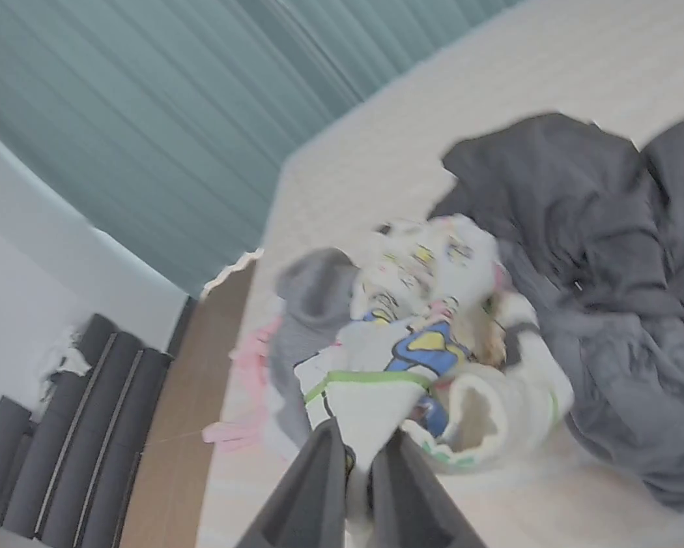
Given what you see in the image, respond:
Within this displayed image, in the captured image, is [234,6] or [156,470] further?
[156,470]

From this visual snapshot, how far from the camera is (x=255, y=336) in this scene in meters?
0.54

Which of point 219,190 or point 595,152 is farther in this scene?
point 219,190

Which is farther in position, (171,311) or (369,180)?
(171,311)

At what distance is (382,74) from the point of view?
1302 millimetres

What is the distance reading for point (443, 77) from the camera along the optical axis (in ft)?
2.67

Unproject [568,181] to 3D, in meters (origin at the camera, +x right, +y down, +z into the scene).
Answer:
(0.221, -0.087, 0.281)

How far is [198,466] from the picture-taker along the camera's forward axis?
1.23 meters

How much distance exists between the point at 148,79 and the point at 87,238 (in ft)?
3.43

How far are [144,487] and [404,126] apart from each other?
190.9cm

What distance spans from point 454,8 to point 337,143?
828mm

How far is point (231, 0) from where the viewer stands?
106.0cm

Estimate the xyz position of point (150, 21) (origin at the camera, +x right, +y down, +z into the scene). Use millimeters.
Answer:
(-836, -1059, 1089)

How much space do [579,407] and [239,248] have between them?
6.614ft

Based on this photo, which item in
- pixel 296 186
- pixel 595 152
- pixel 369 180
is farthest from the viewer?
pixel 296 186

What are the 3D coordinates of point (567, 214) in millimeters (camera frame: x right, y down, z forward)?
(209, -52, 272)

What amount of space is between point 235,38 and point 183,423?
5.735 feet

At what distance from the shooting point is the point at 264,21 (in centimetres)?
112.6

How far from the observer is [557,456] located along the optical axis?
0.23m

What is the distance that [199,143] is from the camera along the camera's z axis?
1532 mm

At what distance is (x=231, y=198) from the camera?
5.831ft

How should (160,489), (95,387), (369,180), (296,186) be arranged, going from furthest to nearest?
(95,387)
(160,489)
(296,186)
(369,180)

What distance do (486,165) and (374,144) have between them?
492 millimetres
